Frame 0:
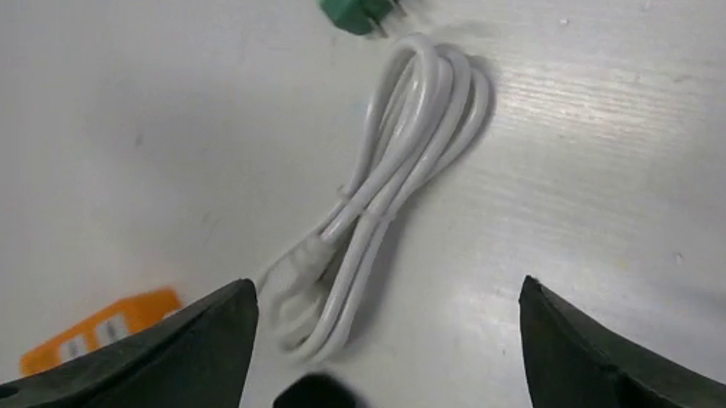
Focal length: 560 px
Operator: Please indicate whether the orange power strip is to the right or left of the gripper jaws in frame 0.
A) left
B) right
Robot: A
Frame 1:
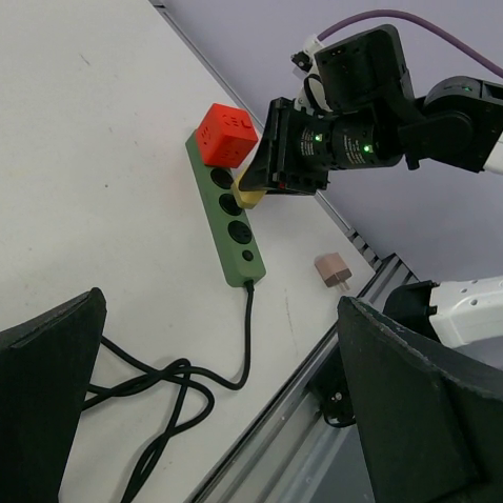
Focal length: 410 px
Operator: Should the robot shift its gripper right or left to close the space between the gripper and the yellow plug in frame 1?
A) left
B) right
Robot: B
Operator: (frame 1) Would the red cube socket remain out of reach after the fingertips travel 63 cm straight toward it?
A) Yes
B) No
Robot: B
